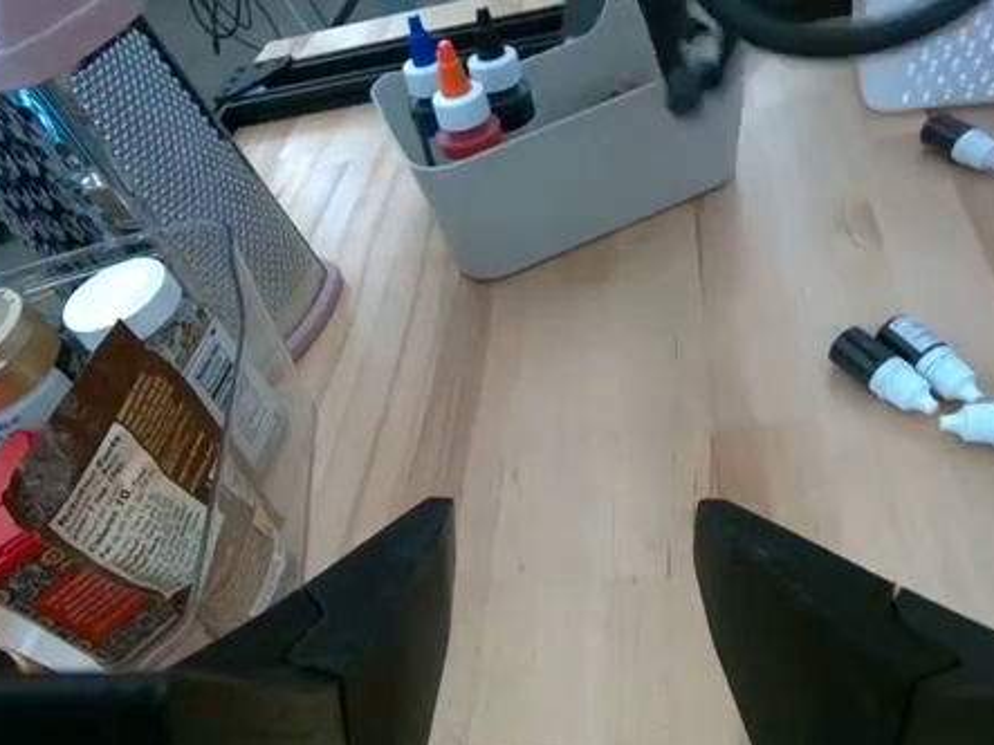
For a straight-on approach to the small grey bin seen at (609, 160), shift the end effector 1.5 in right and 1.9 in up.
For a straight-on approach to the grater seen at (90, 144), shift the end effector 7.7 in left and 2.2 in up.
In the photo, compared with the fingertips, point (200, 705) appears lower.
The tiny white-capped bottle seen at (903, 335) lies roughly 9.8 in from the fingertips.
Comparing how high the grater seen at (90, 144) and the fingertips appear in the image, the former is higher.
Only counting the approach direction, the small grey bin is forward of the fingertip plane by 12.0 in.
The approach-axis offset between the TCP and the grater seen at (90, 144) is 9.3 in.
